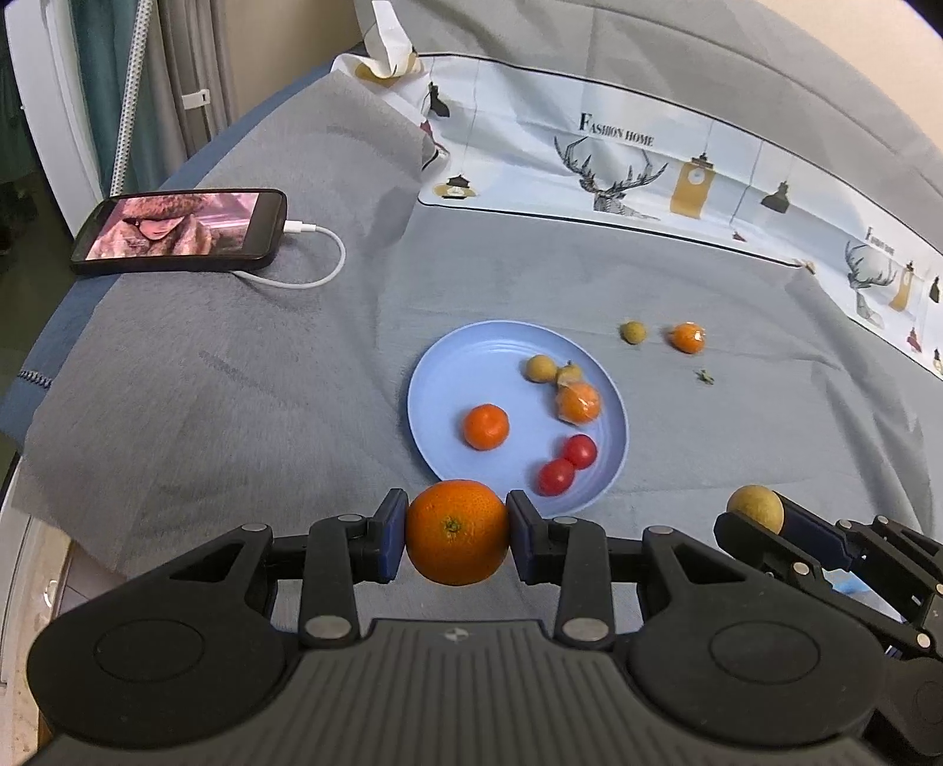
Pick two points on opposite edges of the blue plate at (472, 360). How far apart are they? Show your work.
Actual size ≈ 19.9 cm
Opposite edges: (411, 376), (627, 450)
Size in pixels = sqrt((627 - 411)^2 + (450 - 376)^2) = 228 px
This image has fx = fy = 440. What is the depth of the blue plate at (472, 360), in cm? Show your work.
Depth = focal length * actual size / size in pixels = 440 * 19.9 / 228 = 38.4 cm
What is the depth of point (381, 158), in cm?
39.9
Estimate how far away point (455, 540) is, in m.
0.12
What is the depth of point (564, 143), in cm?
57.7
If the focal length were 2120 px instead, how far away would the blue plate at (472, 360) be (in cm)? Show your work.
Depth = focal length * actual size / size in pixels = 2120 * 19.9 / 228 = 185.0 cm
